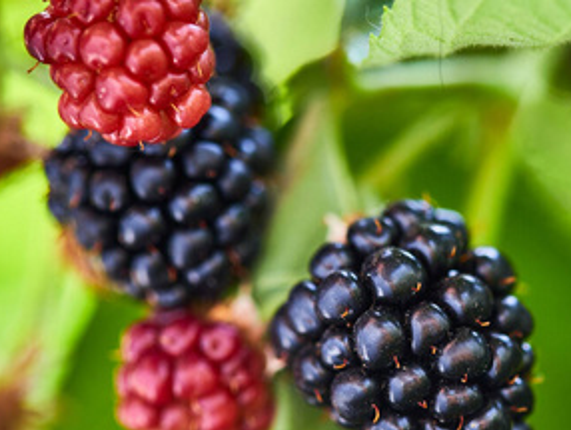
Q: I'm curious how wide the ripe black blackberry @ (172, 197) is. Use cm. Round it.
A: Best guess: 2 cm.
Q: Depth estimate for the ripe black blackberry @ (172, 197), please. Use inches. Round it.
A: Looks like 6 in.
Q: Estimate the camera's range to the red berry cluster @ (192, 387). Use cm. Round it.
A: 15 cm or so.
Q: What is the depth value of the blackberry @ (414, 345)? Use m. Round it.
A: Maybe 0.14 m.
